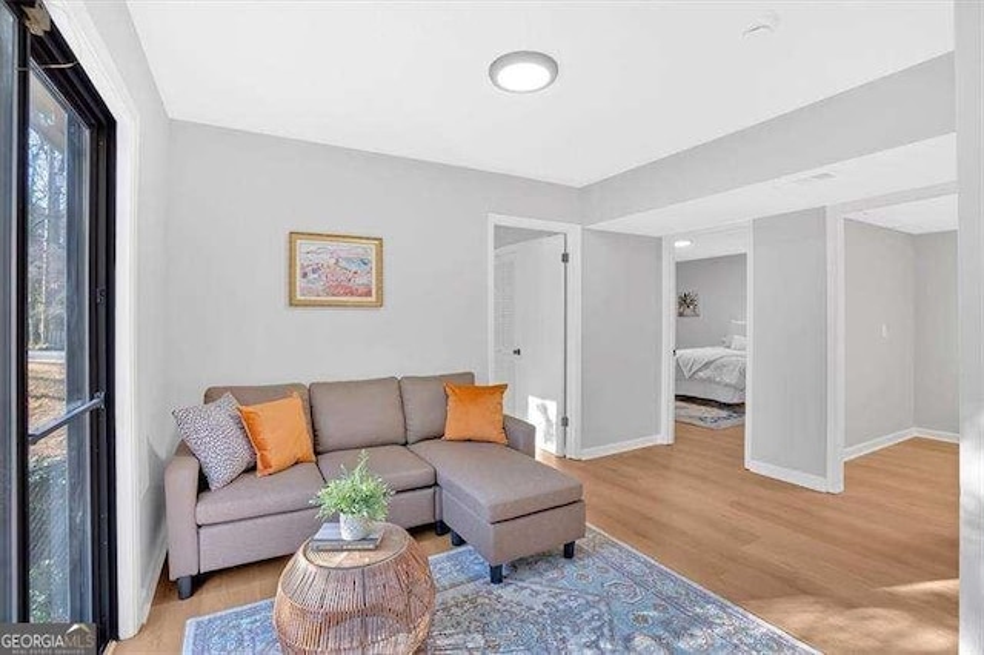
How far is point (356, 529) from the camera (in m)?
1.86
